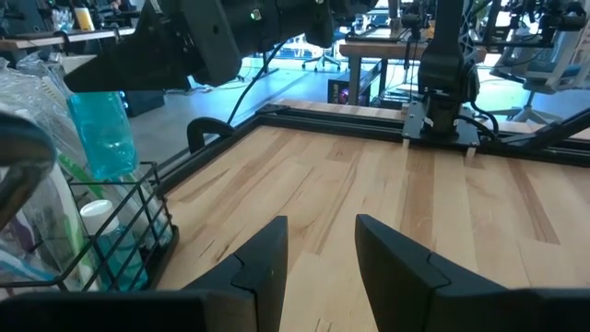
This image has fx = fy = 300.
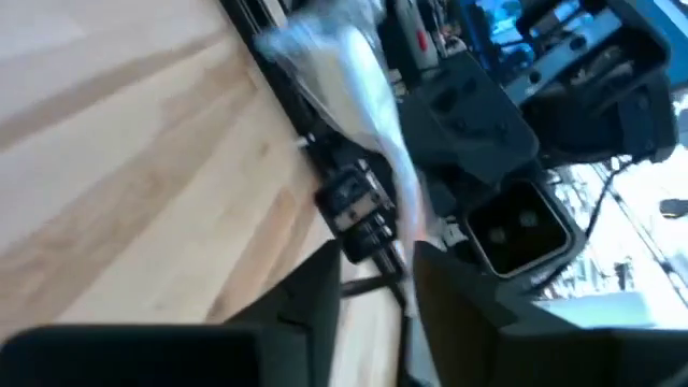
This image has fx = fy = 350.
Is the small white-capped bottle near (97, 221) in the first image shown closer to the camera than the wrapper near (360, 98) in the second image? No
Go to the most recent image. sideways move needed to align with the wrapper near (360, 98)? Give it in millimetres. 6 millimeters to the left
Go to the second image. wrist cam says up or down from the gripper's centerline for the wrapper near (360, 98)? Up
